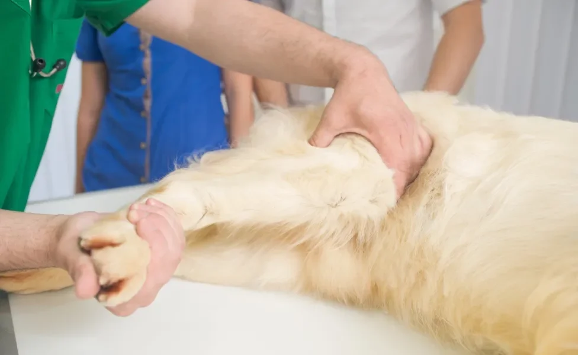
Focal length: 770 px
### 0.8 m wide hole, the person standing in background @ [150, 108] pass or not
yes

